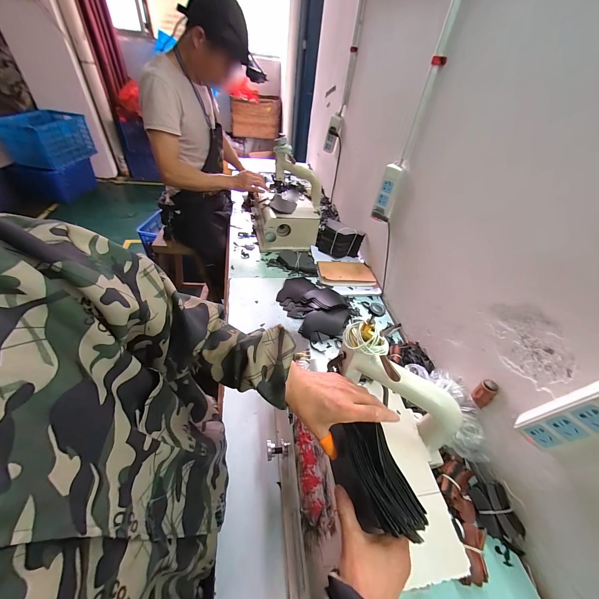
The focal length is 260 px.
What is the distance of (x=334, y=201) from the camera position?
1.398 m

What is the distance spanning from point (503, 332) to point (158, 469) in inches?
23.54

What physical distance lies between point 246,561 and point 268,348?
0.379 m

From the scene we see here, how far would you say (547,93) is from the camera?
1.820 feet

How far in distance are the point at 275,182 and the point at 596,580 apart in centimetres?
126.5

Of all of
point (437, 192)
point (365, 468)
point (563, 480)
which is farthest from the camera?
point (437, 192)

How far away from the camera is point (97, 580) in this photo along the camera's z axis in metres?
0.195

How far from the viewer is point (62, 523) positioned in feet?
0.559

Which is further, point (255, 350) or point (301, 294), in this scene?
point (301, 294)

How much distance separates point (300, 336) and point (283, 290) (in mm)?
179

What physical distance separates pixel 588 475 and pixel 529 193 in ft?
2.251

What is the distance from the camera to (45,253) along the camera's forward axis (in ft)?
0.712

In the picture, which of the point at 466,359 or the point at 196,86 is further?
the point at 196,86

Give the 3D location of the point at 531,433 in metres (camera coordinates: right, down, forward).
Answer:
(0.366, 0.210, 0.409)

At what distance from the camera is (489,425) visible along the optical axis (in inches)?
20.66

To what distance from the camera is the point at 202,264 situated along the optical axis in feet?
3.910

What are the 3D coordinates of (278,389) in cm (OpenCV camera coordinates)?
(-2.7, 11.4, 33.0)

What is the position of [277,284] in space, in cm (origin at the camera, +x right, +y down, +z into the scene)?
(-7.8, -5.3, 90.2)

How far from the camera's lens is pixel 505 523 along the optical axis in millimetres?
476

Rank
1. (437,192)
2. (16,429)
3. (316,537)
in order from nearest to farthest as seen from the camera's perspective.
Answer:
1. (16,429)
2. (316,537)
3. (437,192)

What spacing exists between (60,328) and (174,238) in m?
0.972

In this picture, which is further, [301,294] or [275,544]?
[301,294]

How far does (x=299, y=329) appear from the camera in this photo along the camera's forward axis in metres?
0.781
